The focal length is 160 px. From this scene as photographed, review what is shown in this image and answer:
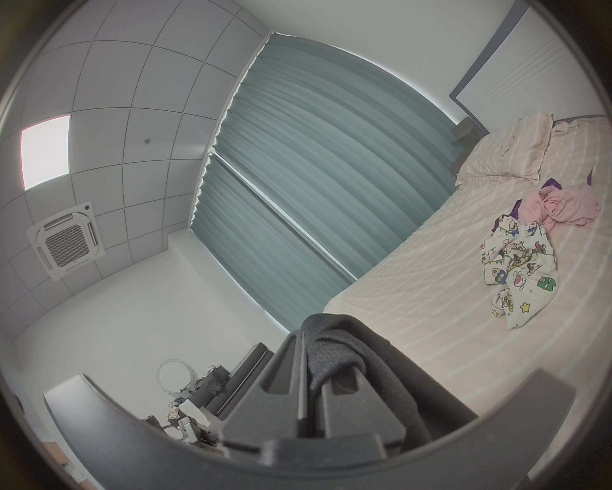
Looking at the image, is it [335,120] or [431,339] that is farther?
[335,120]

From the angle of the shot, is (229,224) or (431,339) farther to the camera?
(229,224)

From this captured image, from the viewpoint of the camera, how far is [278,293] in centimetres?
239.2

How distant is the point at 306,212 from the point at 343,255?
2.004ft

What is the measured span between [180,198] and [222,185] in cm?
81.6

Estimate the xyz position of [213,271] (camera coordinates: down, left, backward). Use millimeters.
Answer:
(435, 1554, -2556)

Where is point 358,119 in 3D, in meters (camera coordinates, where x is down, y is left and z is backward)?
(-1.138, -0.480, -1.239)

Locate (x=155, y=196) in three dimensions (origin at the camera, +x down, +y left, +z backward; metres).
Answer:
(-0.677, 2.081, -1.751)

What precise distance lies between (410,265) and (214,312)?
278.3 centimetres

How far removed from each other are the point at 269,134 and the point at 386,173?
50.97 inches

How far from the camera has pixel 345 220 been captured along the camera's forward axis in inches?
64.15

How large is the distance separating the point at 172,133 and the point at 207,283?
7.034 feet

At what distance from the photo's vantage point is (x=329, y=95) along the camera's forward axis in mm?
1234

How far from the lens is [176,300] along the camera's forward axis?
2123 millimetres

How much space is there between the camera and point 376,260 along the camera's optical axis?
1.635 m

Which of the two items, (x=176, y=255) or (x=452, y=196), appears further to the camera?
(x=176, y=255)

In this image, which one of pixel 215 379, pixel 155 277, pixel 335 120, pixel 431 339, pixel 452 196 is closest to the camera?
pixel 431 339

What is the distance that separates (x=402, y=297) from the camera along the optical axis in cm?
69.1

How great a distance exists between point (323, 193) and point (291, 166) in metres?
0.449

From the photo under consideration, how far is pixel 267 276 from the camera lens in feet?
7.713

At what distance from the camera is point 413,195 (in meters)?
1.288

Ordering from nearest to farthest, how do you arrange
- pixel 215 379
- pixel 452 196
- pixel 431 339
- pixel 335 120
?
pixel 431 339, pixel 452 196, pixel 335 120, pixel 215 379

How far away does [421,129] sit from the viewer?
1.071 metres
